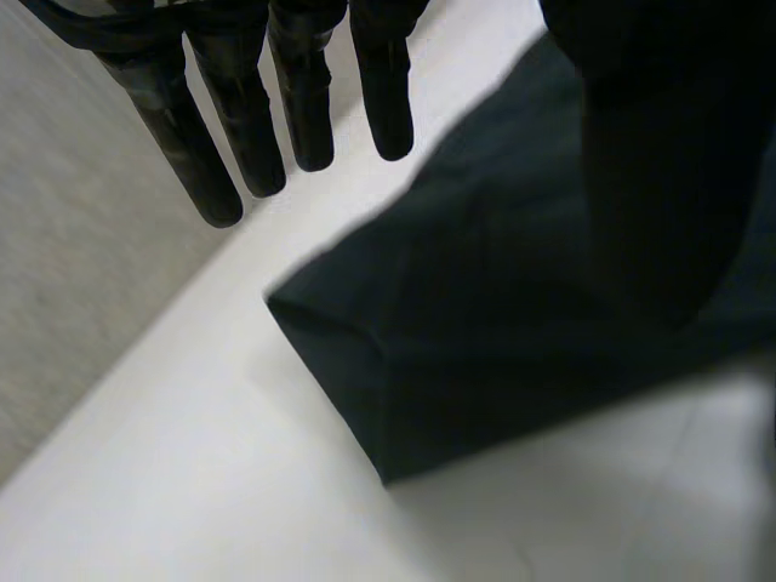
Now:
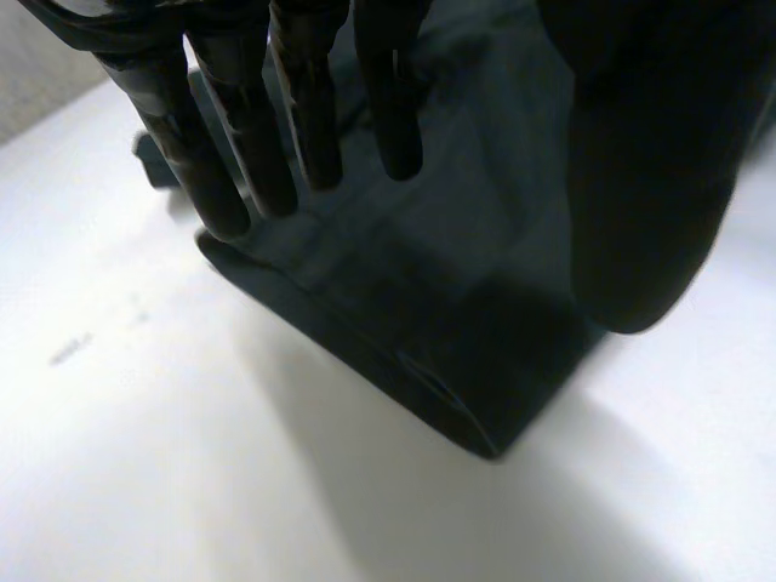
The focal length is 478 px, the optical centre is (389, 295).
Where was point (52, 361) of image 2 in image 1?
out of view
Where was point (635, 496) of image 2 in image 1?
out of view
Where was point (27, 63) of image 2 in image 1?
[51, 345]
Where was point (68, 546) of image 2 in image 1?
out of view
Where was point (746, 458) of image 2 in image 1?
out of view
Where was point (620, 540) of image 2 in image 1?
out of view
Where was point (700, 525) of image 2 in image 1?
out of view
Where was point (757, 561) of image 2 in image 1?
out of view
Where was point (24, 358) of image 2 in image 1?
out of view
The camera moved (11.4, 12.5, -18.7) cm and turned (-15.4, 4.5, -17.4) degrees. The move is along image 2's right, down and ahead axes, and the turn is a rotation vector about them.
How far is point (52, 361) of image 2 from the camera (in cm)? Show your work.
In image 1: out of view, so can't triangulate
Depth ≈ 27.3 cm
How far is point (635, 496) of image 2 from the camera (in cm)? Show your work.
In image 1: out of view, so can't triangulate
Depth ≈ 14.8 cm
